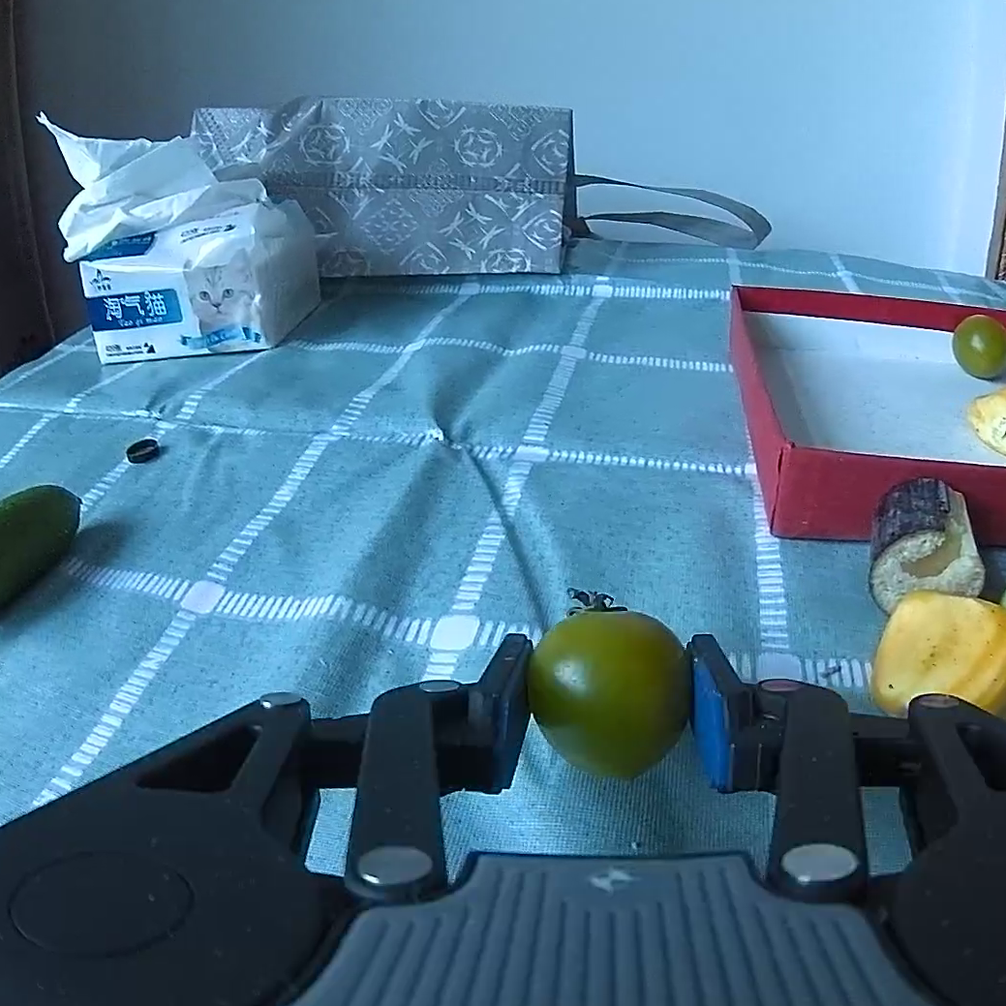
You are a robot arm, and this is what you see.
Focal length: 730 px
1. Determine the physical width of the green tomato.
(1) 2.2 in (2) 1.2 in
2
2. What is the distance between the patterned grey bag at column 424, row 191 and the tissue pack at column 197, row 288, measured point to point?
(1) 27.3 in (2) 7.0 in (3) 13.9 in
2
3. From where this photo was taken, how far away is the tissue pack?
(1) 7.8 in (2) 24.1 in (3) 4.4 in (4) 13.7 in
4
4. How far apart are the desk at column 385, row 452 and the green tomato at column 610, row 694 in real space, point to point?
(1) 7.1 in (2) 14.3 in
1
